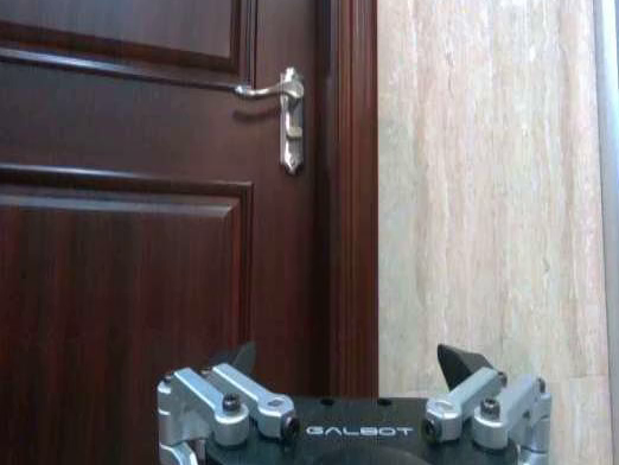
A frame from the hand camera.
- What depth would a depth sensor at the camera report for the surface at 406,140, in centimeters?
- 65.0 centimeters
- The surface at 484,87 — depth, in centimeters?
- 69.7 centimeters
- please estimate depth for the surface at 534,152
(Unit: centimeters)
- 71.3 centimeters
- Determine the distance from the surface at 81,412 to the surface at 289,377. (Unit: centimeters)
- 32.0 centimeters
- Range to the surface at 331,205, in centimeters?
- 62.6 centimeters
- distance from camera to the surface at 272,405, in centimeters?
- 13.4 centimeters
